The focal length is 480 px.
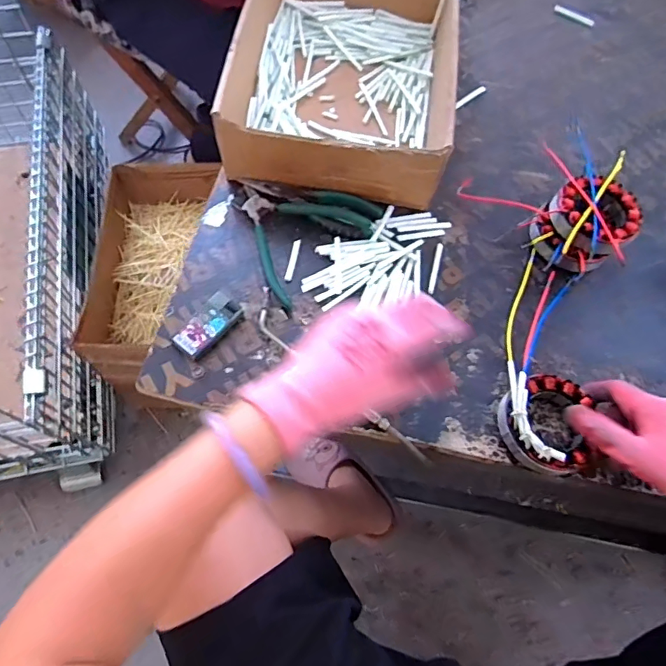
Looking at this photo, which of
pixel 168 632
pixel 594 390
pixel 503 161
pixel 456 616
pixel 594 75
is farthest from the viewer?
pixel 456 616

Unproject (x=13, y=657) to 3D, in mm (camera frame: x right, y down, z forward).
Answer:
(-162, 164, 245)

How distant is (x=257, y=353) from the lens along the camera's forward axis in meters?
0.465

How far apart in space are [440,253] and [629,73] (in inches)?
16.85

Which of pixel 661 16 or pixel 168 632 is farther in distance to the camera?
pixel 661 16

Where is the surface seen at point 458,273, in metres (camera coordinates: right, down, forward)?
(0.135, -0.064, 0.523)

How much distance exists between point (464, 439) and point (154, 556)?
11.02 inches

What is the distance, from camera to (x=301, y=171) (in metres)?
0.524

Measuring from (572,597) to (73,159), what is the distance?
124.3 centimetres

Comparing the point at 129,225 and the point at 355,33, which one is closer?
the point at 355,33

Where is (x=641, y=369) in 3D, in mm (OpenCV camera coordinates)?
(313, 37, 492)

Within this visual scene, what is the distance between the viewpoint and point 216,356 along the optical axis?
0.458 meters

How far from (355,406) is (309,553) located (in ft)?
0.719

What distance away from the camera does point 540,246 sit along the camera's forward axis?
524 millimetres

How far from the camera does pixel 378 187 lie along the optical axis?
0.534m

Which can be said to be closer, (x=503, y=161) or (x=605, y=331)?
(x=605, y=331)

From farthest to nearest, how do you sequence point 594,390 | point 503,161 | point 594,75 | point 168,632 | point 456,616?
point 456,616 → point 594,75 → point 503,161 → point 594,390 → point 168,632

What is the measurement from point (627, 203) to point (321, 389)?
15.88 inches

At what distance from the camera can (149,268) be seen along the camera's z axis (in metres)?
0.860

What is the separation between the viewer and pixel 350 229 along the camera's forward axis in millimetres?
519

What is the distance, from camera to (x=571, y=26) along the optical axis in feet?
2.404

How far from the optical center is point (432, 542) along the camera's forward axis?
919 mm

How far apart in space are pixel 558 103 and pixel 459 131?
15.4 cm
